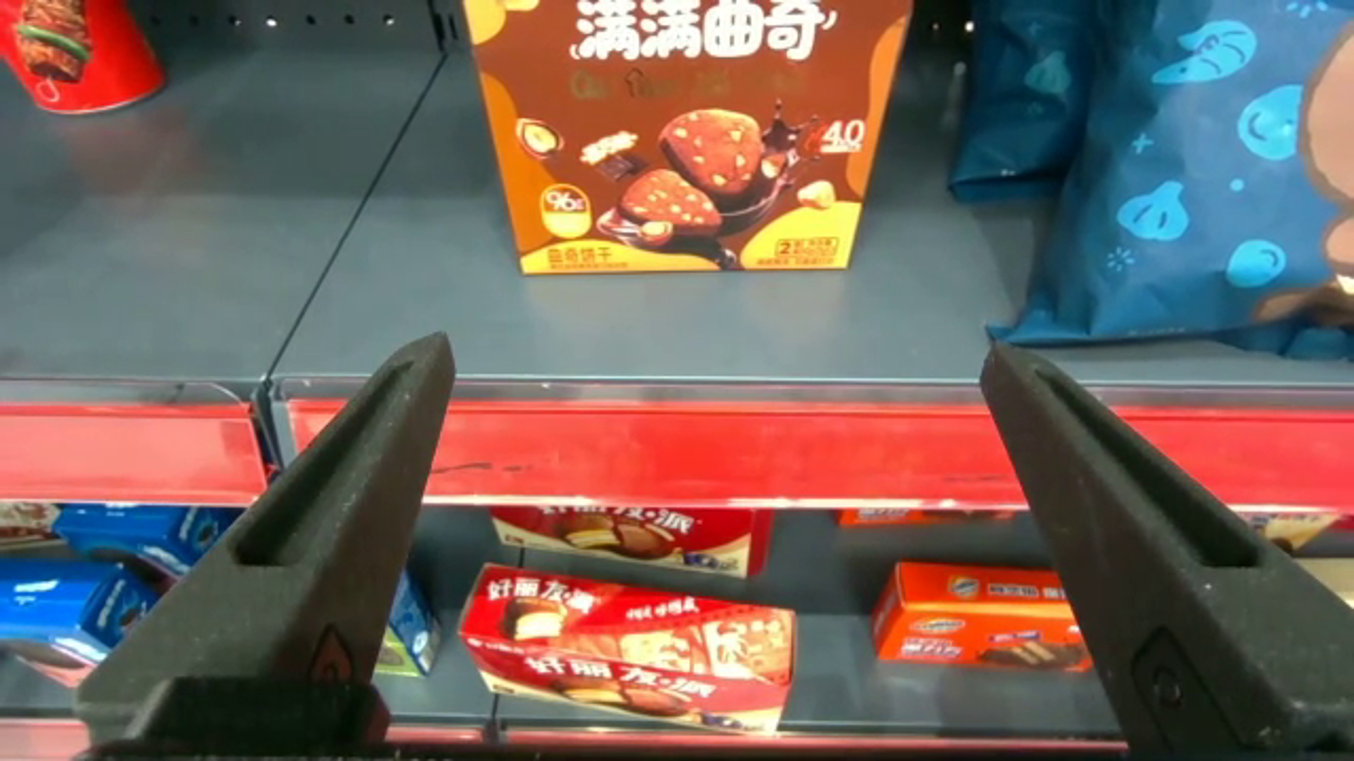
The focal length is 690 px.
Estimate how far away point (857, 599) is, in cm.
60.9
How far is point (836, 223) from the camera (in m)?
0.257
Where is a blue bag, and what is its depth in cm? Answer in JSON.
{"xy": [1031, 75], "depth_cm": 29.7}
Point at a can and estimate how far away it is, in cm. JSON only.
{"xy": [77, 51], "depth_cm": 36.9}
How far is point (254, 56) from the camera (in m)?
0.434
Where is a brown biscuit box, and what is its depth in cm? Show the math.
Position in the image: (684, 108)
Edge pixels: (493, 137), (879, 137)
Size in the image = 879 - 493 = 386 px
True size: about 12.8 cm
Distance from the camera = focal length * true size / size in the image = 690 * 12.8 / 386 = 22.9 cm
